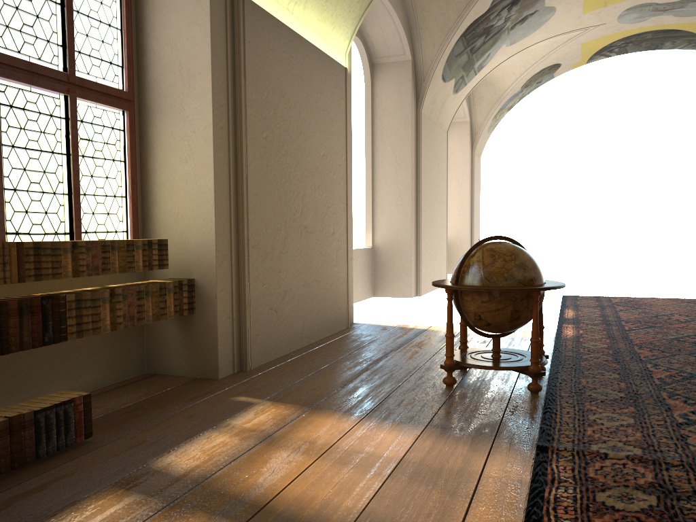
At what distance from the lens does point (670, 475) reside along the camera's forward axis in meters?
3.59

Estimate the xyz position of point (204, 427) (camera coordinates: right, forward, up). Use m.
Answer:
(-1.10, 4.62, -1.19)

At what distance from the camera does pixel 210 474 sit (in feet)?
12.2

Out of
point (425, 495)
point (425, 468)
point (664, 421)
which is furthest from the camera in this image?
point (664, 421)

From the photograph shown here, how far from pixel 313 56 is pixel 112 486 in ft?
20.3

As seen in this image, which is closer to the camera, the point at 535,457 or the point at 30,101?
the point at 535,457

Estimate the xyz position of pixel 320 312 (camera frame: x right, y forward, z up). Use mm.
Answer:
(-383, 8387, -546)

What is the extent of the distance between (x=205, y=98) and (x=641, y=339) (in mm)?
6291

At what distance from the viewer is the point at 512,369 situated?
218 inches

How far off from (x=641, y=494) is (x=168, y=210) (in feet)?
16.1

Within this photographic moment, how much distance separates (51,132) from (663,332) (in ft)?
26.5

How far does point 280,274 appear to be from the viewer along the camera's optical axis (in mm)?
7217

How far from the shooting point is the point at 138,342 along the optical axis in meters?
6.36

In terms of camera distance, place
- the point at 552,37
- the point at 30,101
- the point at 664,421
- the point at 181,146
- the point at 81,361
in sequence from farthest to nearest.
the point at 552,37
the point at 181,146
the point at 81,361
the point at 30,101
the point at 664,421

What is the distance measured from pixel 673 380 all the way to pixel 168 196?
535 centimetres

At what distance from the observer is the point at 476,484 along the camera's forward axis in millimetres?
3557

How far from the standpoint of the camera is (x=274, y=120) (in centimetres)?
701

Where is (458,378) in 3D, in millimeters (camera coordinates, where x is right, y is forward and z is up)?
(1116, 6092, -1070)

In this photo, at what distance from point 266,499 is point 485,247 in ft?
11.1

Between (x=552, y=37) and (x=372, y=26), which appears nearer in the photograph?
(x=372, y=26)

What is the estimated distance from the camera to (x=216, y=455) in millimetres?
4052

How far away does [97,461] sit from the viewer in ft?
13.0

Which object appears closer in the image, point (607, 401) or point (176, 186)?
point (607, 401)
